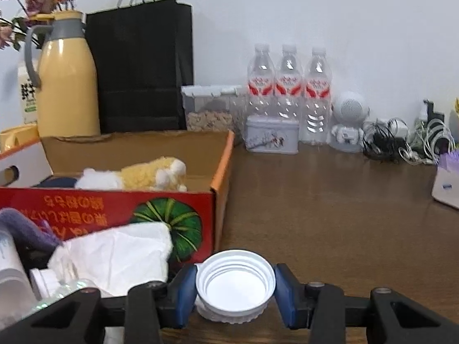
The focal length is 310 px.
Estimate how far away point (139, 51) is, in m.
0.585
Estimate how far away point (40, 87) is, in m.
0.487
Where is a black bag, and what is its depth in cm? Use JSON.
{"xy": [142, 48], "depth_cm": 58.1}
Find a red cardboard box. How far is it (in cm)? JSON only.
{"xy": [16, 176], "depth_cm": 36.8}
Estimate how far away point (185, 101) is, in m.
0.594
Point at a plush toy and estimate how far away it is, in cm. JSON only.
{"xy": [165, 173], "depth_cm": 30.5}
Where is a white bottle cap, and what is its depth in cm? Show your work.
Position in the image: (236, 282)
Edge pixels: (235, 249), (235, 323)
Apparent span = 323 - 249 = 74 px
True span ≈ 3.2 cm
Distance from the camera = focal length · true span / apparent span = 310 · 3.2 / 74 = 13.4 cm
